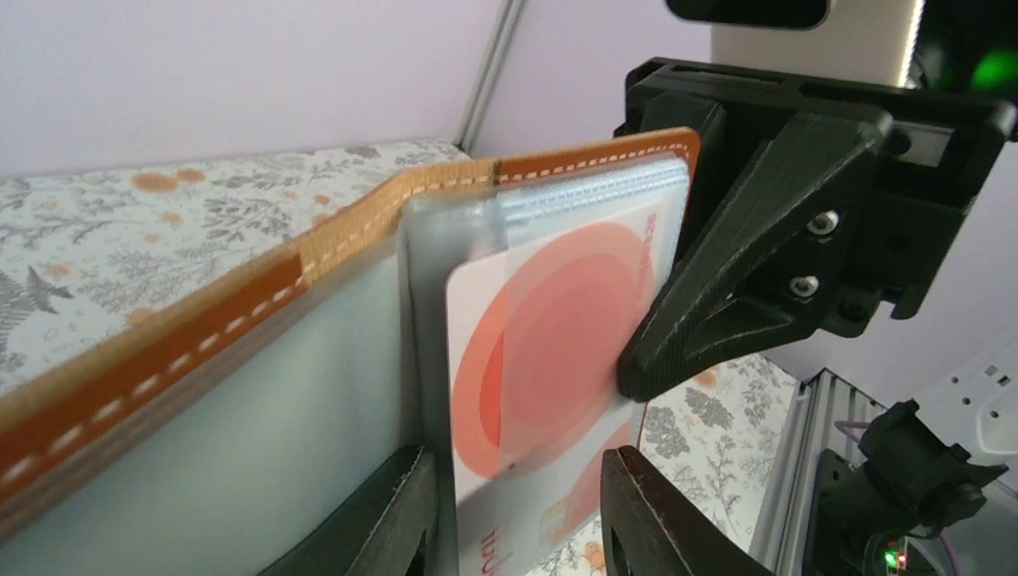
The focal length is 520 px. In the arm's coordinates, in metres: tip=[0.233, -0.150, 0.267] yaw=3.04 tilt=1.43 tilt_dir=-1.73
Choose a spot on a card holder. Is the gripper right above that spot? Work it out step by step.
Card holder: at (199, 437)
Going straight down, the gripper lands at: (501, 508)
Error right in the picture ≈ -0.046 m
Error up in the picture ≈ -0.022 m (as if seen from straight overhead; perspective puts the point's pixel above the landing spot)
Picture right, in the arm's axes = (cos(yaw), sin(yaw)) = (cos(3.04), sin(3.04)) = (-0.995, 0.101)
Picture up, in the arm's axes = (-sin(yaw), cos(yaw)) = (-0.101, -0.995)
Move = error right × picture right + error up × picture up = -0.046 × (-0.995, 0.101) + (-0.022) × (-0.101, -0.995) = (0.048, 0.017) m
Target = tip + move = (0.233, -0.150) + (0.048, 0.017) = (0.281, -0.133) m
Distance to move = √(0.048² + 0.017²) = 0.051 m
Lined up (within 0.02 m)? 0.051 ≥ 0.02, so no
